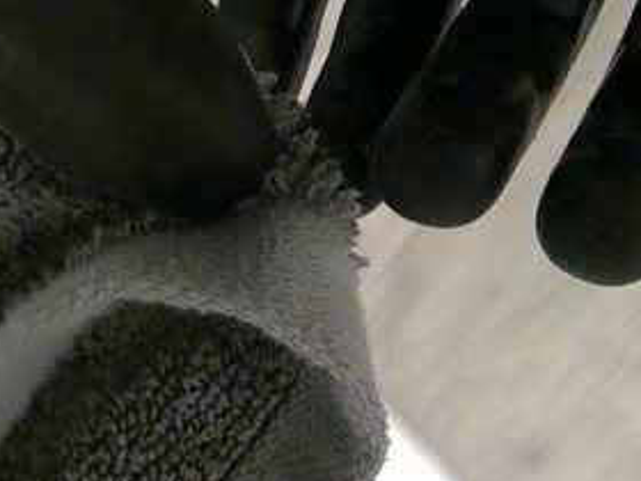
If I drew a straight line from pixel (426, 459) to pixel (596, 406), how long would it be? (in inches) 6.0 inches
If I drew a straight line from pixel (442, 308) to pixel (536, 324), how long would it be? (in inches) 3.2 inches
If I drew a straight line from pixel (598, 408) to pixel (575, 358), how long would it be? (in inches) 1.7 inches
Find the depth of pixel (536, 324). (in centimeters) 72.4 centimeters
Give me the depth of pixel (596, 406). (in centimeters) 69.9 centimeters
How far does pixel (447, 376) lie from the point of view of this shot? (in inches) 30.0 inches
